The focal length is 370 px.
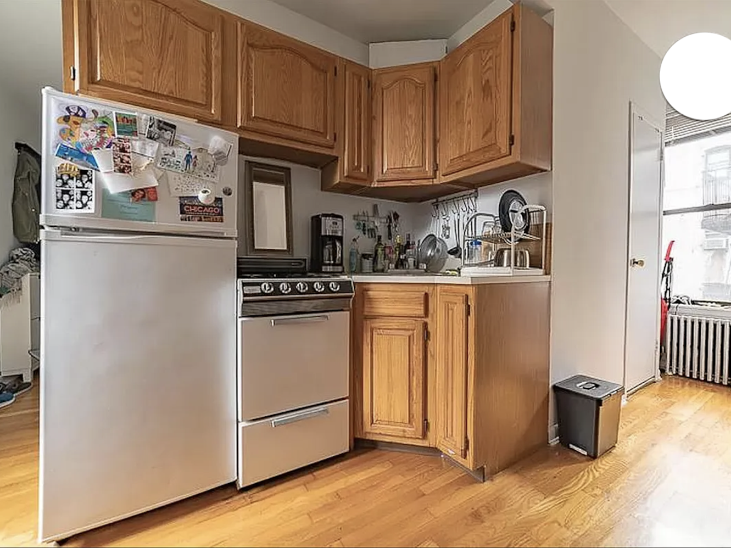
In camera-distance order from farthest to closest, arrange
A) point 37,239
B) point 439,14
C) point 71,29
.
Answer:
point 439,14
point 71,29
point 37,239

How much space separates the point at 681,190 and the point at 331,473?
3.71 metres

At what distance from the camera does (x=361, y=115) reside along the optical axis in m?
2.26

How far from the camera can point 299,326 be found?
1.73m

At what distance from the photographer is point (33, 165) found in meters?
1.40

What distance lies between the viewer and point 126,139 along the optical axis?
139 cm

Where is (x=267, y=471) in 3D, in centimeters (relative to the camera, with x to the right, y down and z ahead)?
(-44, 89, 165)

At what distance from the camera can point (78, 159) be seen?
131 cm

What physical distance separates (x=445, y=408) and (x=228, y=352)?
1056 mm

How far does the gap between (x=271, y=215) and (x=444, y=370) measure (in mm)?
1345

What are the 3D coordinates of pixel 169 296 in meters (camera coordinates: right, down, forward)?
(-0.77, 0.09, 1.46)

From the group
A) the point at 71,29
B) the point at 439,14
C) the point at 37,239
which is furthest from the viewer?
the point at 439,14

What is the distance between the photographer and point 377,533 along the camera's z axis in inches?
53.1

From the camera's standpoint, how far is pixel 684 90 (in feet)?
5.91

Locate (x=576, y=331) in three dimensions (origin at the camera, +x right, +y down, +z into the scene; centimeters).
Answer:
(126, 34, 215)

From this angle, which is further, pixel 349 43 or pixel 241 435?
pixel 349 43

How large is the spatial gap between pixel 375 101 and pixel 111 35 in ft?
4.46

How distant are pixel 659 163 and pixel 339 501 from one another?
330 cm

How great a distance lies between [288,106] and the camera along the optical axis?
197cm

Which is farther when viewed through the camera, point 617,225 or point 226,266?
point 617,225

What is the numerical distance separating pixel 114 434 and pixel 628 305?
9.92 ft

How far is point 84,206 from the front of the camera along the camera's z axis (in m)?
1.32

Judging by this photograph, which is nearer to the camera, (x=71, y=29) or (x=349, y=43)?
(x=71, y=29)
